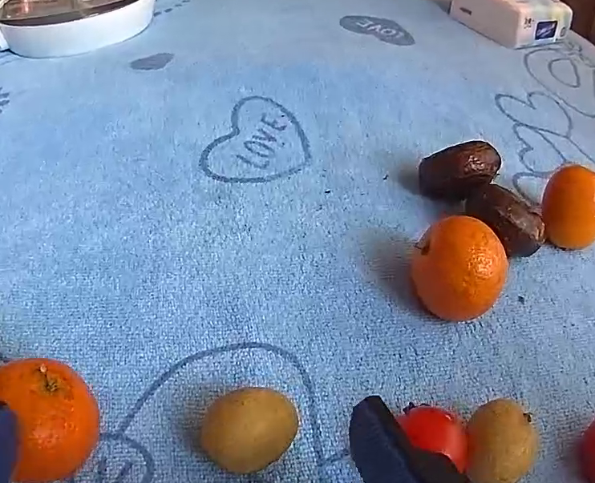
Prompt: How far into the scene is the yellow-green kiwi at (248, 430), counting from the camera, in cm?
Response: 12.7 cm

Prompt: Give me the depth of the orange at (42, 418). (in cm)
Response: 11.0 cm

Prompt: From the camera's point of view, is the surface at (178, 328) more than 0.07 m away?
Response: yes

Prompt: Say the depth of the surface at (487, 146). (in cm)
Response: 23.2 cm

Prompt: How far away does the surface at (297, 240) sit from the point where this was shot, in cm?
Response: 21.3 cm

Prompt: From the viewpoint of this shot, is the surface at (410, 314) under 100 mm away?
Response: no

